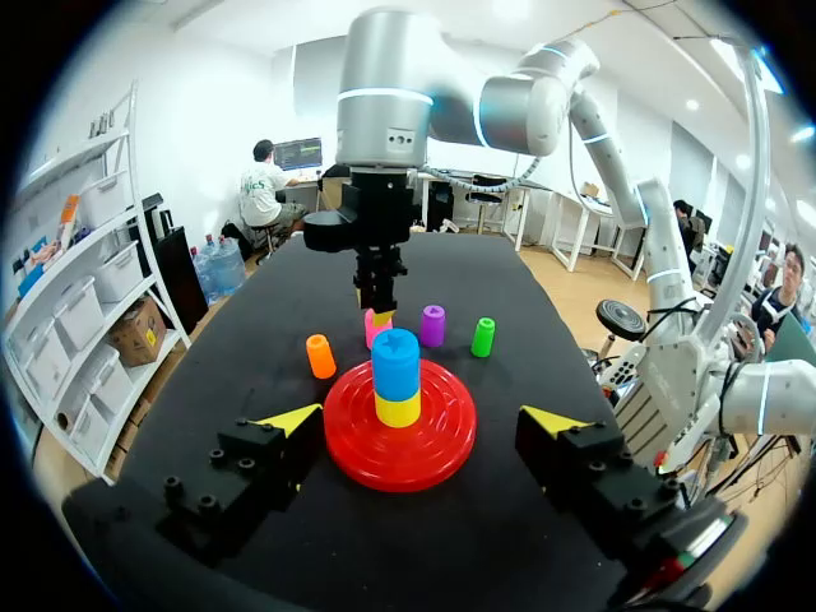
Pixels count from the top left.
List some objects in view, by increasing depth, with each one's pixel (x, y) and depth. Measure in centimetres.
- blue cylinder: [394, 352]; 21.1 cm
- red round plate: [421, 455]; 22.9 cm
- yellow cylinder: [395, 415]; 24.1 cm
- orange cylinder: [321, 361]; 31.9 cm
- pink cylinder: [371, 330]; 35.9 cm
- green cylinder: [482, 341]; 36.2 cm
- purple cylinder: [432, 327]; 37.5 cm
- computer monitor: [300, 154]; 242.7 cm

